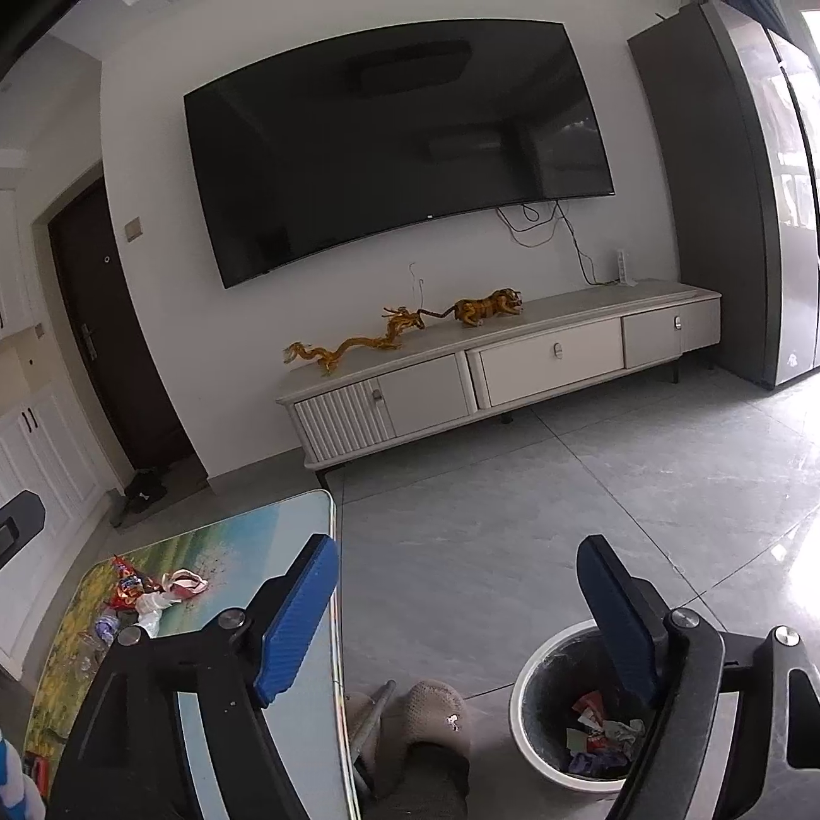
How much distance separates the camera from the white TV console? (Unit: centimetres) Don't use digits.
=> one hundred twenty-seven centimetres
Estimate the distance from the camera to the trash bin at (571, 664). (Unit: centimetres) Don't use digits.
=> forty-seven centimetres
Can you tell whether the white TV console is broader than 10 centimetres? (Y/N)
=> Y
